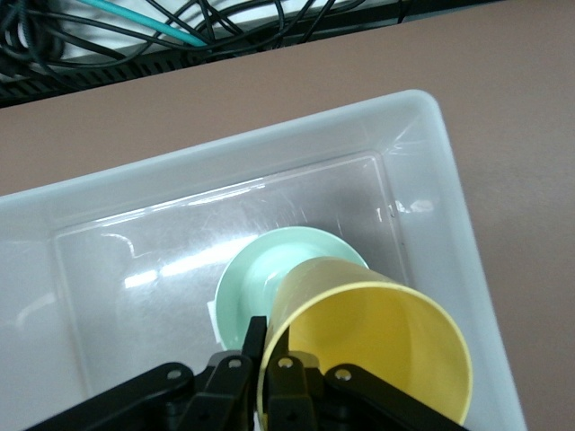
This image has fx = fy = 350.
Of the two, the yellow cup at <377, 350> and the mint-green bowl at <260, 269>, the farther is the mint-green bowl.
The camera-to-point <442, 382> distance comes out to 14.9 cm.
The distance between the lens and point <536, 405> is 29.0 cm.
